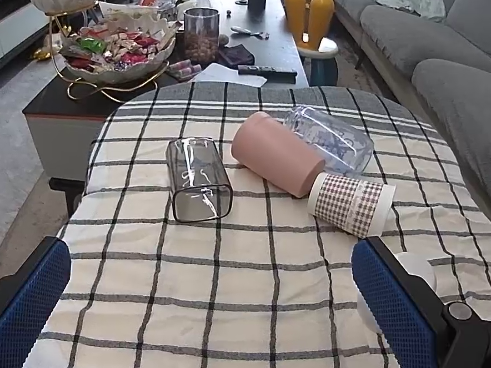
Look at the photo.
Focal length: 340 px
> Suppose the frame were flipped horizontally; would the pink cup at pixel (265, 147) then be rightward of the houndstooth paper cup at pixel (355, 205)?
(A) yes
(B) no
A
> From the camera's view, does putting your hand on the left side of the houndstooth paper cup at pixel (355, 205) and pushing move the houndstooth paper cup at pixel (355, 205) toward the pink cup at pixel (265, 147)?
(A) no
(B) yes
A
